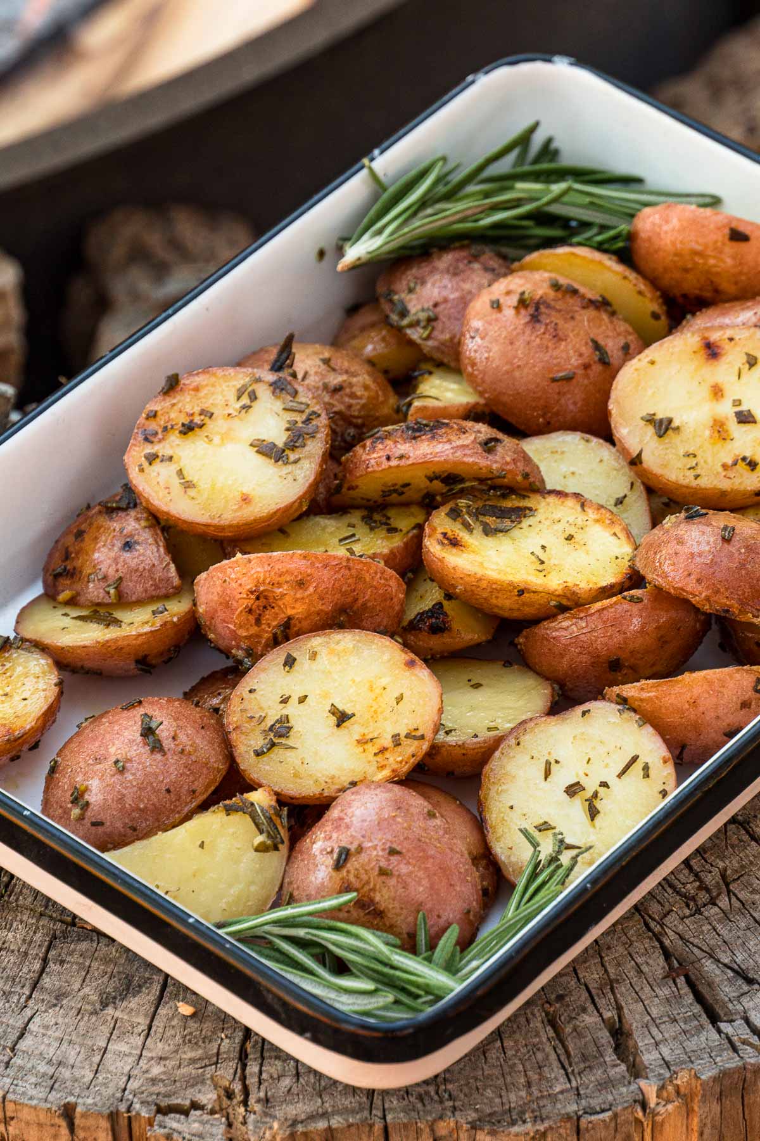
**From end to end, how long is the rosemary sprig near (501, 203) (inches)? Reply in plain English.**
In the real world, the longest dimension of the rosemary sprig near (501, 203) is about 3.9in.

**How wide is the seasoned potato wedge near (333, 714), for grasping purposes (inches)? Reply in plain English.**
A grasp on the seasoned potato wedge near (333, 714) requires a jaw opening of about 1.8in.

